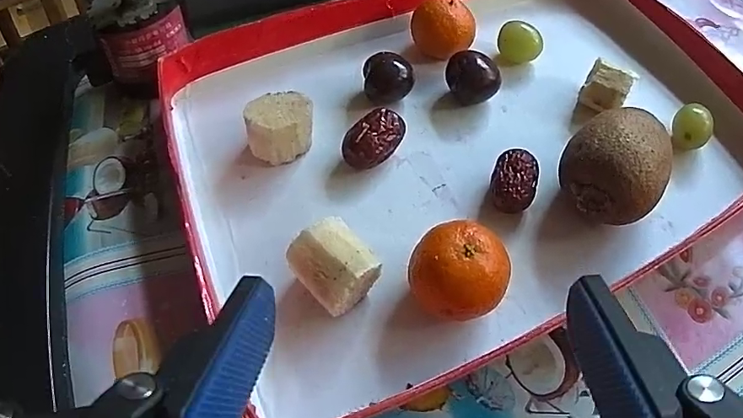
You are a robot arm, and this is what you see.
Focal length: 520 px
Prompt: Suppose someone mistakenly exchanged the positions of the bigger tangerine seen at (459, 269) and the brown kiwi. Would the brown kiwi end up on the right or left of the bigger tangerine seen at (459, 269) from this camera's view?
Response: left

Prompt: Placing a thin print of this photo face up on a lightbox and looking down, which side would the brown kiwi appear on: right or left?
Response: right

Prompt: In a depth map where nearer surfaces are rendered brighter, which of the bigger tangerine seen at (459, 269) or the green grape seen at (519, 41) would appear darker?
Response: the green grape

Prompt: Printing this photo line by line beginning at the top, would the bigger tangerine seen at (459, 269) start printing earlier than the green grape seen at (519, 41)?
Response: no

